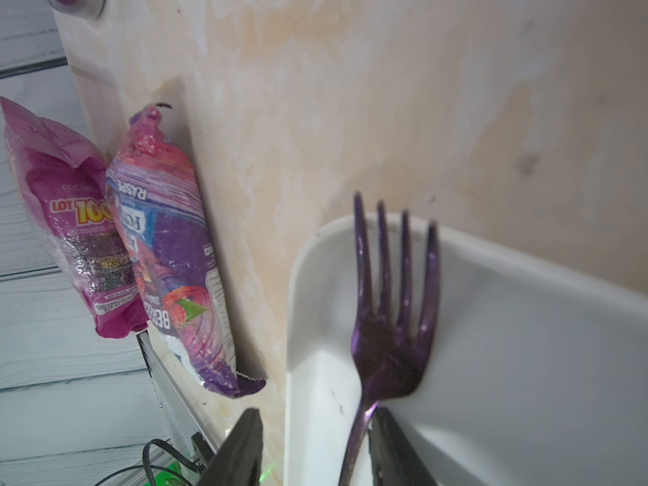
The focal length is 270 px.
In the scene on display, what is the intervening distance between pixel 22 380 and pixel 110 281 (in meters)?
0.290

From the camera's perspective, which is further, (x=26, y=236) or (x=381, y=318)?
(x=26, y=236)

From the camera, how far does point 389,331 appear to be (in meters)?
0.074

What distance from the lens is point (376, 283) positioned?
7.4 cm

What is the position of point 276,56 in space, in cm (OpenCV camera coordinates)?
(-1.4, -5.3, 8.4)

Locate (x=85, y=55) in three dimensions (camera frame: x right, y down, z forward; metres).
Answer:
(-0.186, -0.136, 0.214)

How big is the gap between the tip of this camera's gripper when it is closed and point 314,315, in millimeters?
30

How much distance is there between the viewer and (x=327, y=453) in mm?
121

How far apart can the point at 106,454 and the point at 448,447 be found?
626 millimetres

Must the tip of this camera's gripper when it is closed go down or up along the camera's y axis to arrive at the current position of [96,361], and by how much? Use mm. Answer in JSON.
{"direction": "down", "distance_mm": 113}

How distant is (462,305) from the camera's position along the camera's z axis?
61 mm

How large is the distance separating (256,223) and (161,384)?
432 millimetres

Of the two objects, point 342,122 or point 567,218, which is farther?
point 342,122

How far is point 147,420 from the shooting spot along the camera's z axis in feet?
1.601

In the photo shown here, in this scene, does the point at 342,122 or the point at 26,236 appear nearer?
the point at 342,122

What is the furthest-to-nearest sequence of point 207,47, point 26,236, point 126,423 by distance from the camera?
point 126,423
point 26,236
point 207,47

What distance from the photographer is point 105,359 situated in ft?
1.344

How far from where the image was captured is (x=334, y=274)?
0.090m

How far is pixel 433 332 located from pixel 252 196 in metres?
0.081

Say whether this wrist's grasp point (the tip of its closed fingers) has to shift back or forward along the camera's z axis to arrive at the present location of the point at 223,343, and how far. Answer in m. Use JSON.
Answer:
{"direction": "forward", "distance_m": 0.047}

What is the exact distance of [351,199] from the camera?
0.256ft

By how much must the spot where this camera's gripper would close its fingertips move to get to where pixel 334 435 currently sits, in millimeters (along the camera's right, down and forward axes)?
(0, 23, 21)

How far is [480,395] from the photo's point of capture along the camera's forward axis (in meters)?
0.064

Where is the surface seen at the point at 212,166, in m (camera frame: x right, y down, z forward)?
(-0.052, -0.033, 0.126)

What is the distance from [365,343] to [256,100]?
83 mm

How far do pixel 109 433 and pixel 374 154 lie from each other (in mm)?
620

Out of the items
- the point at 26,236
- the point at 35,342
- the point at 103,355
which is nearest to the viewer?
the point at 26,236
